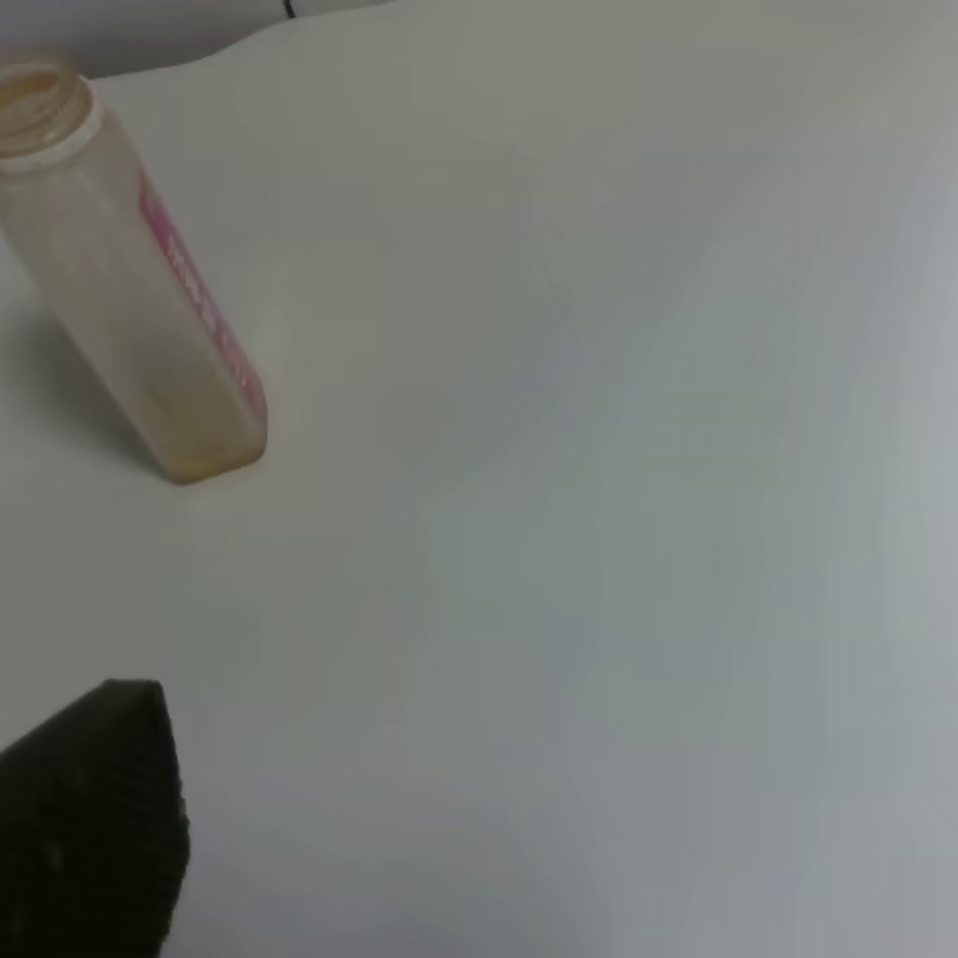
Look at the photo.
Q: How far must the end effector move forward until its tips are level with the bottle at pixel (84, 220)?
(a) 7.7 centimeters
(b) 13.8 centimeters
(c) 44.1 centimeters
(d) 24.7 centimeters
A: d
Q: Please tell me how far I should go up or down in the gripper's own frame to center on the bottle at pixel (84, 220).
A: 0.9 centimeters up
Q: Does the bottle at pixel (84, 220) appear on the left or right relative to the tool tip?
(a) left
(b) right
A: a
